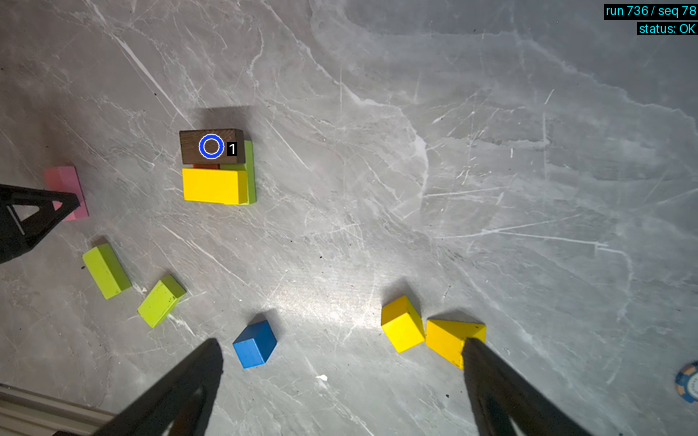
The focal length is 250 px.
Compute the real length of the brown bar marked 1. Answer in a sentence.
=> The span of the brown bar marked 1 along its longest direction is 6.2 cm.
